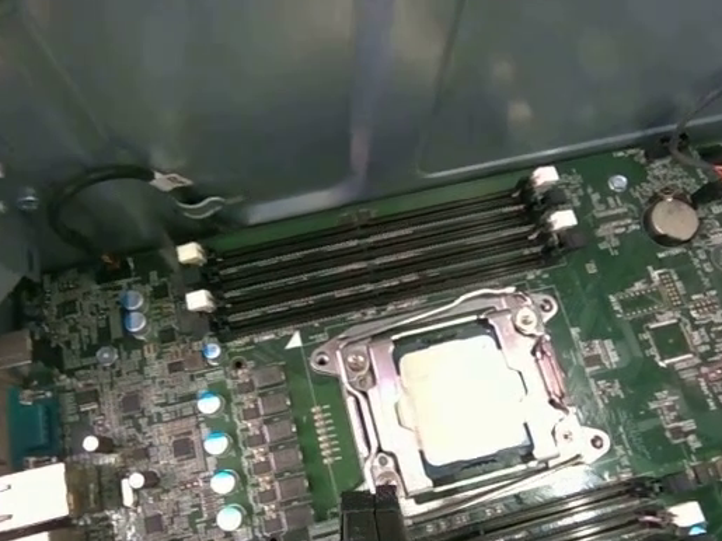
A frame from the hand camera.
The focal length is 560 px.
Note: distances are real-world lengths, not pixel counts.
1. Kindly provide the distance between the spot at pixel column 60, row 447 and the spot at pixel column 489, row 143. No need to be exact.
20 centimetres
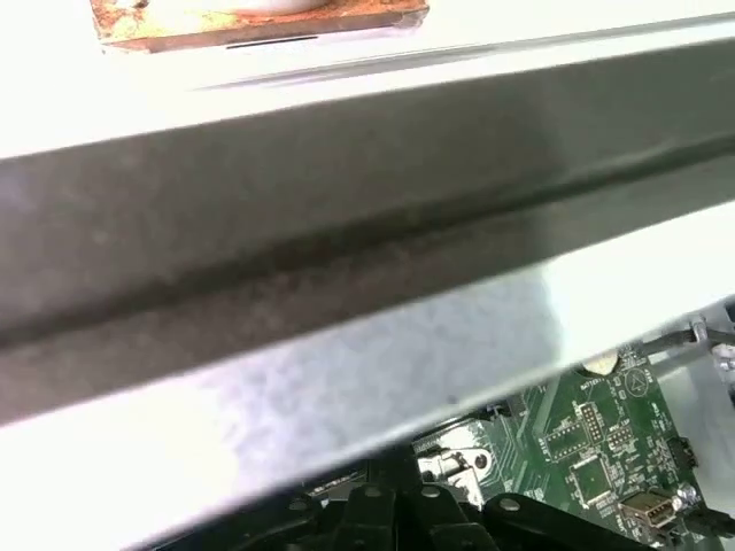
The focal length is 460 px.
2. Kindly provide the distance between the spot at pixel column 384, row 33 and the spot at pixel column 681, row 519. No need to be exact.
26 centimetres
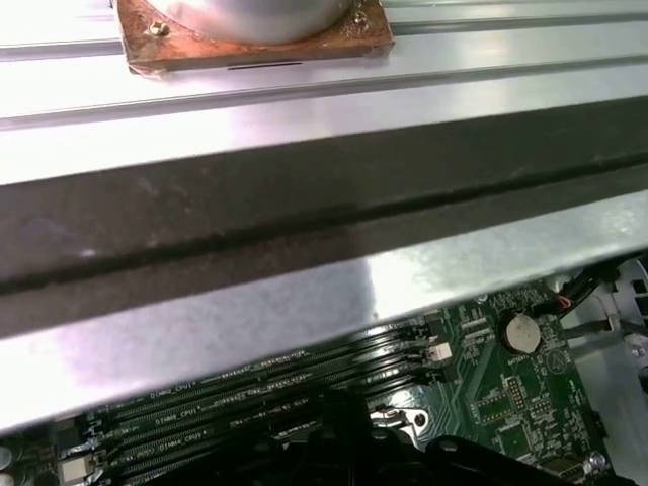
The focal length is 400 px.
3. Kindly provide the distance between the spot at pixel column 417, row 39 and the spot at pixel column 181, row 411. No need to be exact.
26 centimetres
